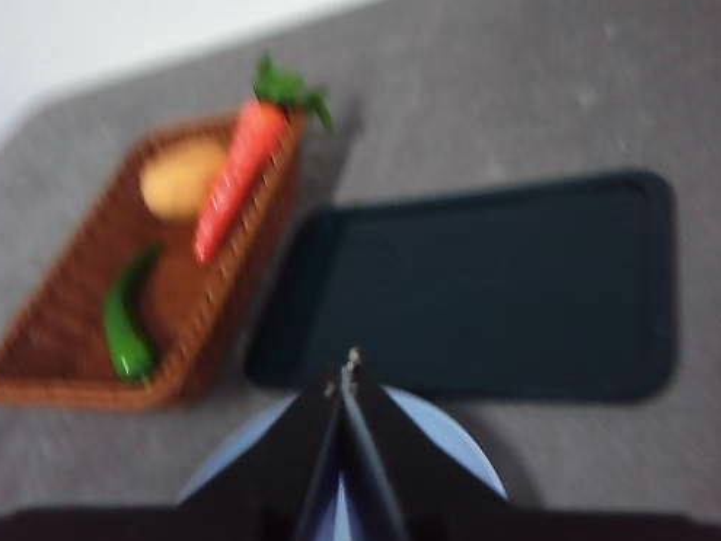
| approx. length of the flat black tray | 26.7 centimetres. |
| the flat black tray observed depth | 40.6 centimetres. |
